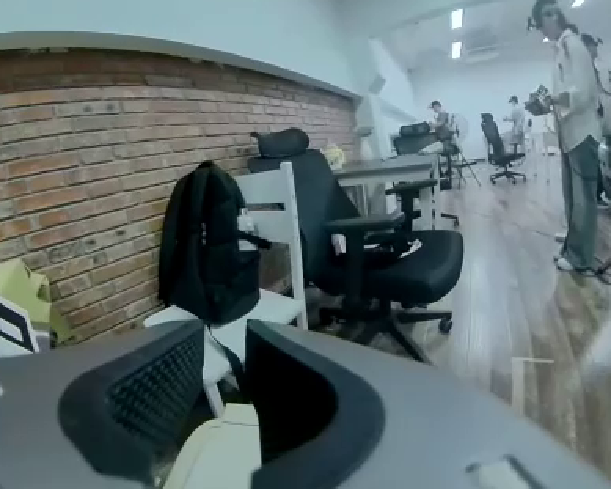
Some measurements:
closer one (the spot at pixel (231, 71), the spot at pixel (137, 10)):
The spot at pixel (137, 10).
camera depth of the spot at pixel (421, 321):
108.4 cm.
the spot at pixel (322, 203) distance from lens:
108.9 cm.
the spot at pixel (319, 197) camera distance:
109.6 cm.
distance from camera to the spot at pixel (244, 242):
69.3 cm.
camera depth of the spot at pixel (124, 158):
61.9 cm.
